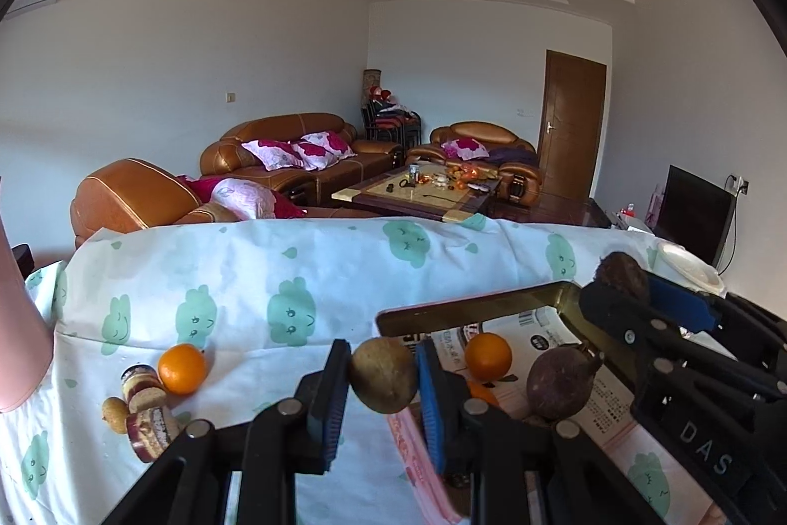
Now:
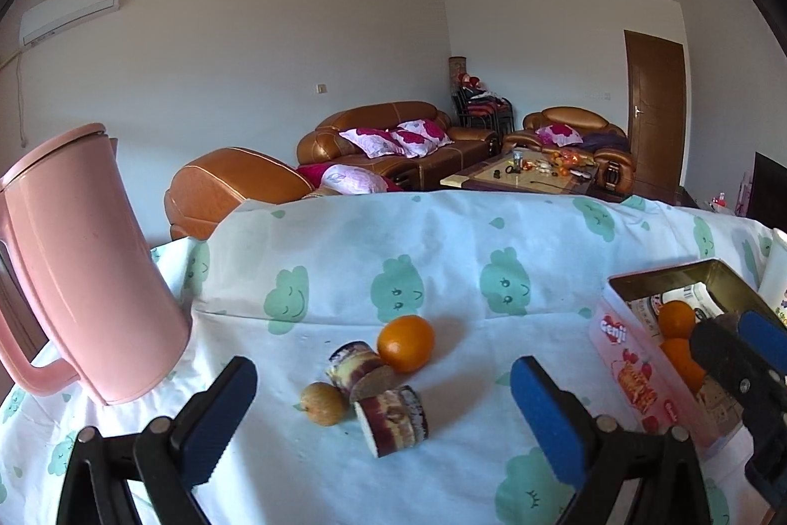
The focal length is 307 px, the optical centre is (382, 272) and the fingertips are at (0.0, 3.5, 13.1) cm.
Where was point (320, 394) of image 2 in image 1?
[111, 407]
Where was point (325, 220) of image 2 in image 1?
[150, 251]
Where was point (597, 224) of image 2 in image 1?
[404, 249]
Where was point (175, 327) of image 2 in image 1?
[42, 346]
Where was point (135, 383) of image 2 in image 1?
[13, 395]
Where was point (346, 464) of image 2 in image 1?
[132, 466]
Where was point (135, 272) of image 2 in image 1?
[8, 300]
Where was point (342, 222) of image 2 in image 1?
[161, 253]
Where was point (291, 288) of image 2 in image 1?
[119, 314]
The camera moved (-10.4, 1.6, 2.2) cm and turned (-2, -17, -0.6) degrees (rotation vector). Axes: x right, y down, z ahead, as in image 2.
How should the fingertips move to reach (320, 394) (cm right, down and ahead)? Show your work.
In image 1: (111, 407)
Lens distortion: too large to triangulate
Estimated depth: about 16.0 cm
Right of the camera: about -3.5 cm
Down from the camera: about 6.9 cm
From the fingertips = (right, down, depth) - fingertips = (-3.5, 6.9, 16.0) - (0.0, 3.5, 13.1) = (-3.5, 3.4, 2.9) cm
Between the fingers? no
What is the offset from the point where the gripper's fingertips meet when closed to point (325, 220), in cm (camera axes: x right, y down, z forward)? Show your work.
In image 1: (150, 251)
Lens distortion: too large to triangulate
Estimated depth: about 28.5 cm
Right of the camera = (x - centre x) * depth / focal length = (325 - 382) * 28.5 / 307 = -5.3 cm
Down from the camera = (y - centre y) * depth / focal length = (220 - 272) * 28.5 / 307 = -4.8 cm
From the fingertips = (right, down, depth) - fingertips = (-5.3, -4.8, 28.5) - (0.0, 3.5, 13.1) = (-5.3, -8.3, 15.4) cm
Between the fingers? no
